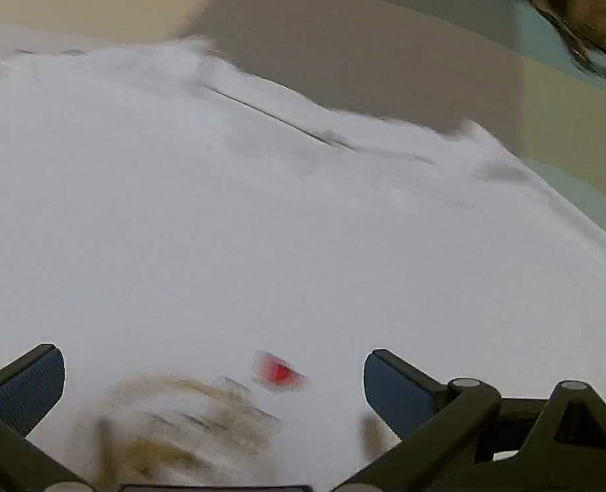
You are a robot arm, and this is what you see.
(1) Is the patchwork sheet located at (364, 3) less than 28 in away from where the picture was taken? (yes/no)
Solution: Yes.
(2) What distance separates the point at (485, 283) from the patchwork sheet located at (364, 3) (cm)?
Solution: 24.2
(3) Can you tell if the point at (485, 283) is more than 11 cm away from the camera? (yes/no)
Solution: Yes.
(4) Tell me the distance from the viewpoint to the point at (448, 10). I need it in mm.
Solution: 366
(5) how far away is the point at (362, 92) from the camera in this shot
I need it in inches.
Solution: 11.6
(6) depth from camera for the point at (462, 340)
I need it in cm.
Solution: 21.4
